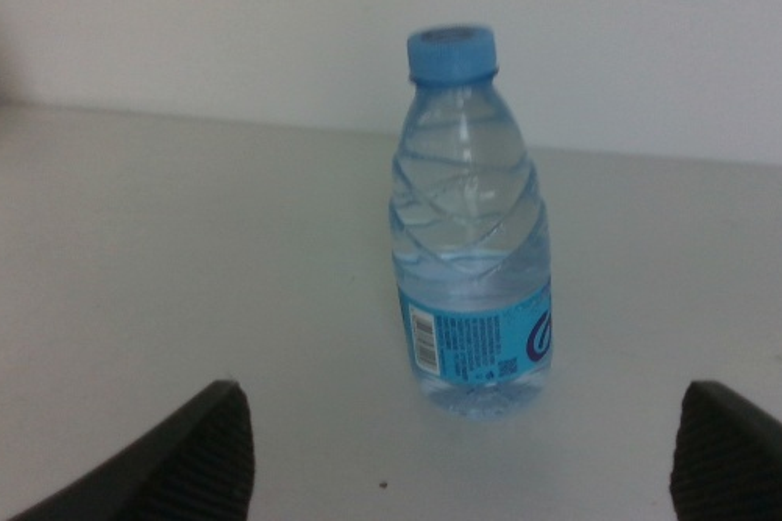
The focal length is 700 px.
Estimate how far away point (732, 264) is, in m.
0.403
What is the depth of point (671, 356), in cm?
33.7
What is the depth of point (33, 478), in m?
0.301
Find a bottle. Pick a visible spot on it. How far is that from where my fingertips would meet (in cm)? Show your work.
Where the fingertips would meet: pixel (462, 434), depth ≈ 11.9 cm
Bottle: pixel (472, 241), depth ≈ 26.5 cm
Forward = object depth - fingertip depth = 26.5 - 11.9 = 14.6 cm
Right of the fingertips ≈ 1.3 cm
Down from the fingertips ≈ -3.3 cm
Distance = sqrt(forward^2 + right^2 + down^2) = sqrt(14.6^2 + 1.3^2 + (-3.3)^2) = 15.0 cm
